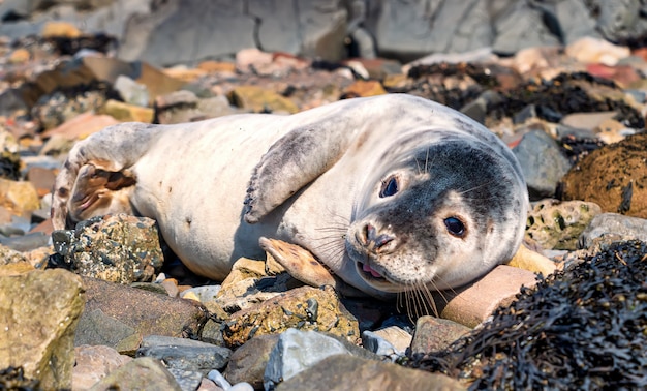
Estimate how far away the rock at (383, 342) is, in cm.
380.3
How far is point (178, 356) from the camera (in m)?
3.389
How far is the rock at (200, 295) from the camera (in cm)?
458.2
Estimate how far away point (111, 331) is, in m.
3.635
